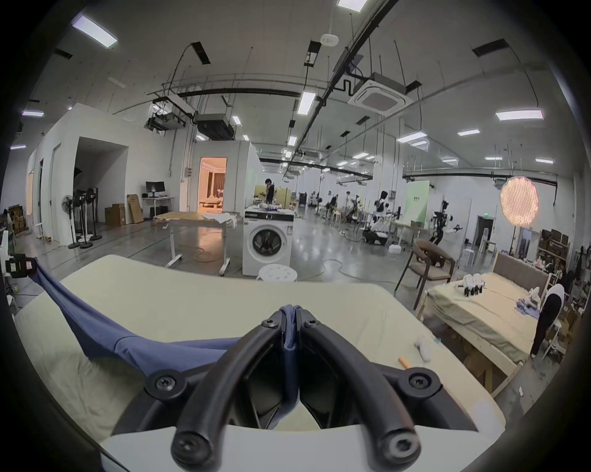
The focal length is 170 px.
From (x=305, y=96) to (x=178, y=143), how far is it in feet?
16.35

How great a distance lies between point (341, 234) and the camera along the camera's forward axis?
18.520 ft

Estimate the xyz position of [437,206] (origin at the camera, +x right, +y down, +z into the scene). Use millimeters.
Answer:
(4096, -868, 3919)

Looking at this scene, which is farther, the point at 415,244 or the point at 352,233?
the point at 352,233

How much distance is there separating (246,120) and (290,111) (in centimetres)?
248.7

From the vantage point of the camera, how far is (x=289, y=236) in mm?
2095

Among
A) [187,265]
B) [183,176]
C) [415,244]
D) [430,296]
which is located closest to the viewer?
[430,296]

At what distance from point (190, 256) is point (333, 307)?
252.3 centimetres

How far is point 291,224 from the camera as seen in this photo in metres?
2.06

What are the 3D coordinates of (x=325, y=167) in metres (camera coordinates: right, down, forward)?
(1.394, -3.266, 7.855)

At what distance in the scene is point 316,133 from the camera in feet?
27.29

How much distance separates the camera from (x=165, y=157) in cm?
495.7

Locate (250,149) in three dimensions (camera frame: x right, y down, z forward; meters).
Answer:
(-1.838, -3.502, 6.309)

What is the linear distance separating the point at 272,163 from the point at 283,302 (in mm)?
8270

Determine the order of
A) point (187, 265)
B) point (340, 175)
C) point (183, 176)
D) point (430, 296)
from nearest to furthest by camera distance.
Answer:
point (430, 296) < point (187, 265) < point (183, 176) < point (340, 175)

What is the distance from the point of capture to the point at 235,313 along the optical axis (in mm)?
653

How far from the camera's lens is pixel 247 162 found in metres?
6.35

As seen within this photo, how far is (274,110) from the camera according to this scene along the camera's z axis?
6833 mm

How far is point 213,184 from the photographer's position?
270.23 inches

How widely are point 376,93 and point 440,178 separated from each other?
335.24 inches

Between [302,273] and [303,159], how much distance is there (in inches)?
279.38

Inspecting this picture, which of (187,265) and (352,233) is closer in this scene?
(187,265)

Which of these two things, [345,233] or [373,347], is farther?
[345,233]
